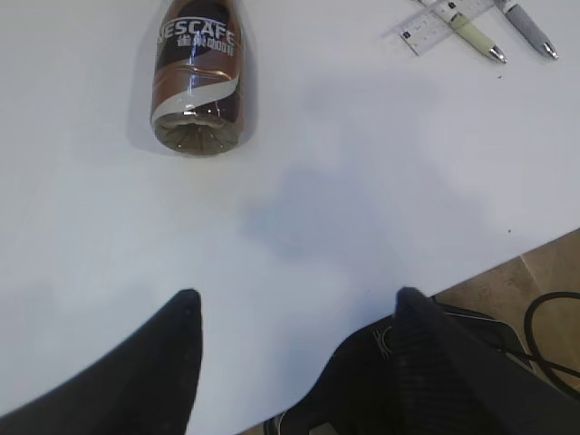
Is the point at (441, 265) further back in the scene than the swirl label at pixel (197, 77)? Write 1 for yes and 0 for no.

1

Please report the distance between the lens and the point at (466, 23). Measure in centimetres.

It's 36.0 centimetres away.

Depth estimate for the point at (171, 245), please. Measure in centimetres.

30.0 centimetres or so.

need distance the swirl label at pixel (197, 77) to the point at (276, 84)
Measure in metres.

Best guess: 0.086 metres.

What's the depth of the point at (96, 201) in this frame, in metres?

The point at (96, 201) sits about 0.302 metres away.

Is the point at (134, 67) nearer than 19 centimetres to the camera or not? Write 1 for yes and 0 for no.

0

